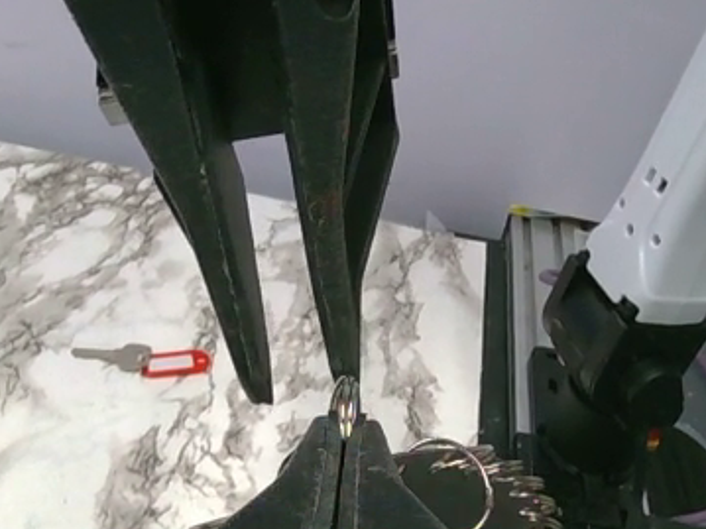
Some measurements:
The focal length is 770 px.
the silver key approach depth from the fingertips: 24.9 centimeters.
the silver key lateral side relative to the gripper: Left.
